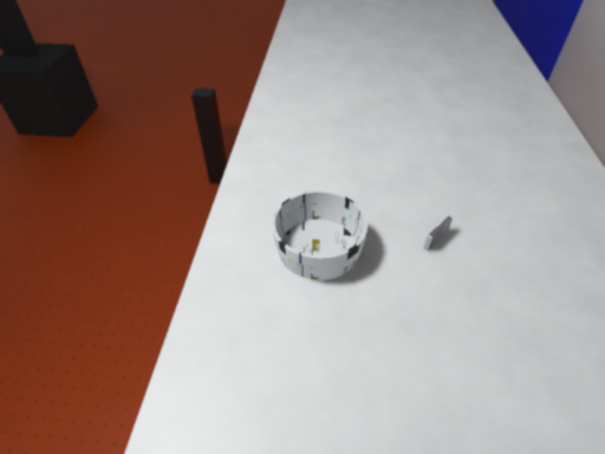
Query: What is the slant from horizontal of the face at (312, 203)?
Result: 85 degrees
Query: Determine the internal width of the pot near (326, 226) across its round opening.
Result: 4.7 inches
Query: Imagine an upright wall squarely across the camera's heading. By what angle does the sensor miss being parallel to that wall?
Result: 46 degrees
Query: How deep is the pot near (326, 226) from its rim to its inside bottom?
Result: 2.0 inches
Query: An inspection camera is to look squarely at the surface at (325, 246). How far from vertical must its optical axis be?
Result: 0 degrees
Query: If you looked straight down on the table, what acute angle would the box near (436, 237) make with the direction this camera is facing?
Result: 45 degrees
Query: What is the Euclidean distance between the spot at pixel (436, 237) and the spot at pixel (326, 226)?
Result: 6.2 inches
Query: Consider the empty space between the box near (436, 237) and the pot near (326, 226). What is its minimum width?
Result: 3.4 inches
